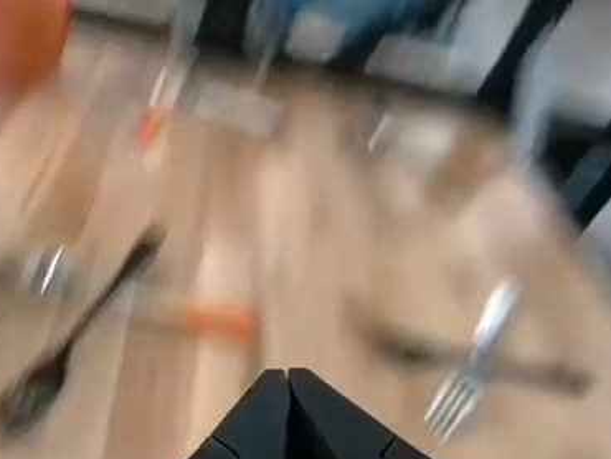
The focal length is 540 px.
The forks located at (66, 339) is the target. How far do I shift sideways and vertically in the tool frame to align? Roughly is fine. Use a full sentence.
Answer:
In the gripper's frame, pointing the fingers straight at the forks located at (66, 339) calls for a shift of 4 in left and 3 in down.
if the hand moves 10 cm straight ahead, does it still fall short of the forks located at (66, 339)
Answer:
Yes
